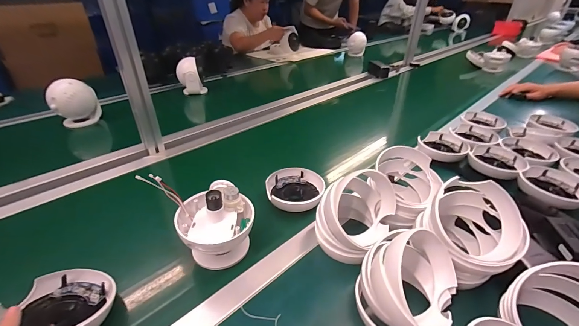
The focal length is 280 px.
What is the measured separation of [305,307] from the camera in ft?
1.250

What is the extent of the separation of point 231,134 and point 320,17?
6.323 feet

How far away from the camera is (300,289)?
404 mm

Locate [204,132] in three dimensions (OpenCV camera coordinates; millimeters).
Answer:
(-268, -96, 882)

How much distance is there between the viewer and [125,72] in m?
0.625

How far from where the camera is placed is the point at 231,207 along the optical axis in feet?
1.468

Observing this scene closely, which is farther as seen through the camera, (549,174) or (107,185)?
(107,185)

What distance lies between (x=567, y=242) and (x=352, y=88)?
3.525ft

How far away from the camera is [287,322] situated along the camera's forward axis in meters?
0.364

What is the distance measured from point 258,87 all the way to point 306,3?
42.03 inches

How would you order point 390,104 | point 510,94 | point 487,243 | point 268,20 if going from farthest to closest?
point 268,20 > point 390,104 > point 510,94 > point 487,243

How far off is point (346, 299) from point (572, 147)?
77.6 centimetres

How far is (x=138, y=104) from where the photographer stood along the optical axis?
0.661m

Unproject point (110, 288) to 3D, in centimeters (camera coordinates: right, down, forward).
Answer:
(-24.7, 17.3, 38.4)

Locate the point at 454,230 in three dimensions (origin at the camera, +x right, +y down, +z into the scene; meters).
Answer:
(0.285, 0.116, 0.479)

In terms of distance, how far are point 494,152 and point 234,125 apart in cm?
77.3

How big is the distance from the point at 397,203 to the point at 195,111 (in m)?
0.969

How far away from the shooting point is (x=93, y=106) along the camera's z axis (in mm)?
930

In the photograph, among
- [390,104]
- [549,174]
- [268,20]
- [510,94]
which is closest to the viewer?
[549,174]

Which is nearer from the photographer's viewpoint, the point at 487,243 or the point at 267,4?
the point at 487,243

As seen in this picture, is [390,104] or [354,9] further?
[354,9]

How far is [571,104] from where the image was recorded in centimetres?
109.7

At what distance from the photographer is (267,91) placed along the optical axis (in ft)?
6.535
